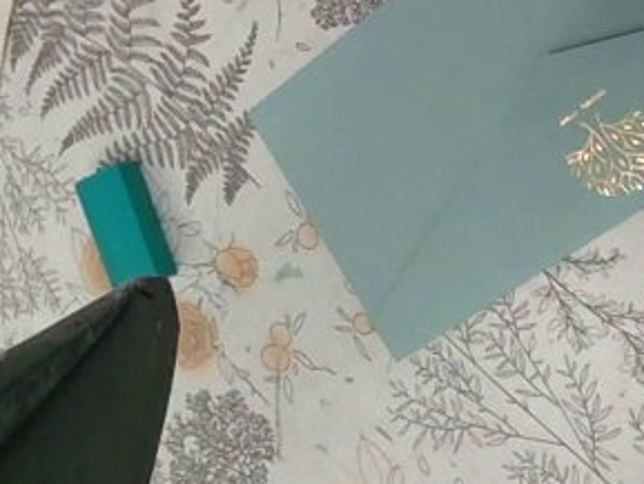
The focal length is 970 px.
Operator: Distance from the point at (x=397, y=195) to the gold emblem @ (x=609, y=148)?
Robot: ~3.1 inches.
Operator: Distance from the point at (x=444, y=72) to the point at (x=426, y=349)?
Robot: ~4.0 inches.
Operator: Distance from the point at (x=542, y=152) to the point at (x=362, y=143)?
Robot: ~2.7 inches.
Operator: Distance from the point at (x=239, y=313) to the point at (x=141, y=208)?
Robot: ~2.3 inches.
Operator: Range to the point at (x=141, y=208)?
Robot: ~15.6 inches.
Operator: What's the distance to the gold emblem @ (x=609, y=148) from the camera position?
Robot: ~12.3 inches.
Operator: Which is further off, the point at (x=444, y=72) or the point at (x=239, y=313)?
Robot: The point at (x=239, y=313).
